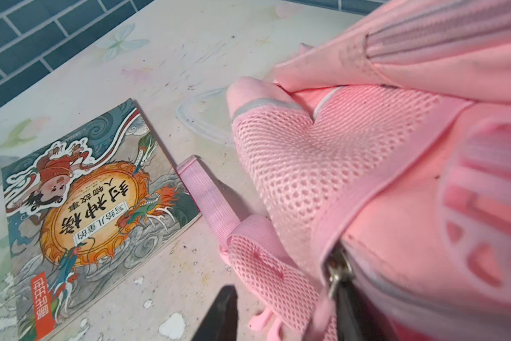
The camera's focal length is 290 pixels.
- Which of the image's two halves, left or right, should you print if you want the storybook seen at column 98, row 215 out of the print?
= right
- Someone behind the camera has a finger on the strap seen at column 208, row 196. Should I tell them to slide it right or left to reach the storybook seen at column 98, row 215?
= left
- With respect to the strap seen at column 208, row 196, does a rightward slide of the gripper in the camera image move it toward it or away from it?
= away from it
